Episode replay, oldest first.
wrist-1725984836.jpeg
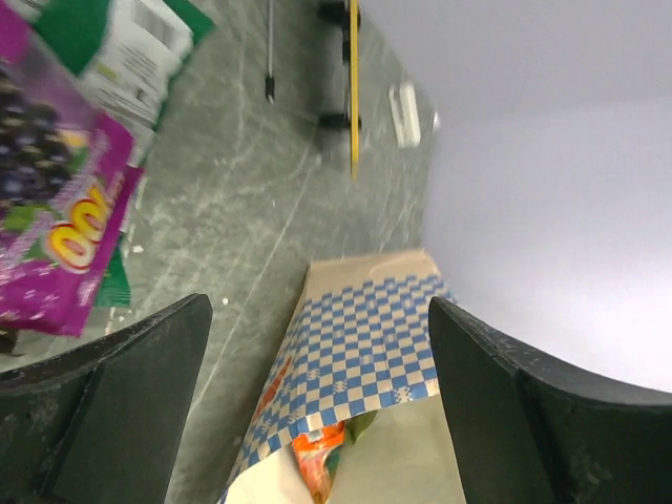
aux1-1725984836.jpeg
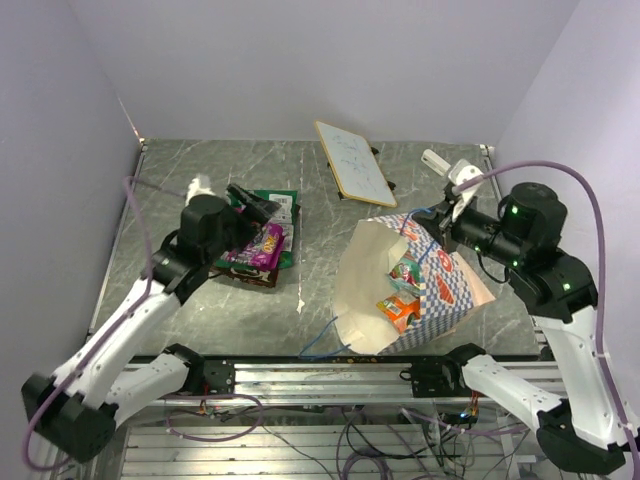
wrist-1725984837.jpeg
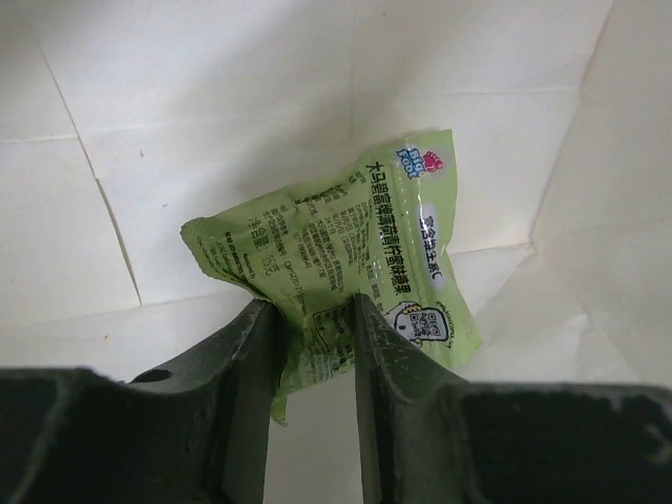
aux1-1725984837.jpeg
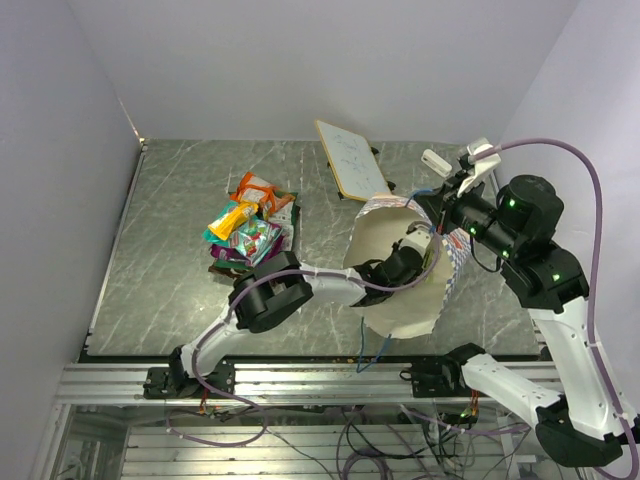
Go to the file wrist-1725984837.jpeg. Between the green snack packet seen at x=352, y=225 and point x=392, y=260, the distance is 2.6 cm.
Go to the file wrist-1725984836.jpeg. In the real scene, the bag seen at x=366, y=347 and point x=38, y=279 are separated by 24.2 cm, point to point.
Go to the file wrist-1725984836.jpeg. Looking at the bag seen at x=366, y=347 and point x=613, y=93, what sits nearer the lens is the bag seen at x=366, y=347.
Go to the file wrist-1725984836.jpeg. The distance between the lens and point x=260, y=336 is 48.3 cm.
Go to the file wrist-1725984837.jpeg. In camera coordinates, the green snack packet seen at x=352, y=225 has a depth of 14.2 cm.
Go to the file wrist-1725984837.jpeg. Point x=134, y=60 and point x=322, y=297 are 9.8 cm apart.
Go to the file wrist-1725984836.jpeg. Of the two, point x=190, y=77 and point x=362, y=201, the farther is point x=362, y=201.
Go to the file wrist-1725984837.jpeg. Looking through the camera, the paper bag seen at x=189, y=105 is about 14.4 cm away.
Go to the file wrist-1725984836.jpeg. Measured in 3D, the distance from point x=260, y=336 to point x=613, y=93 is 75.0 cm.
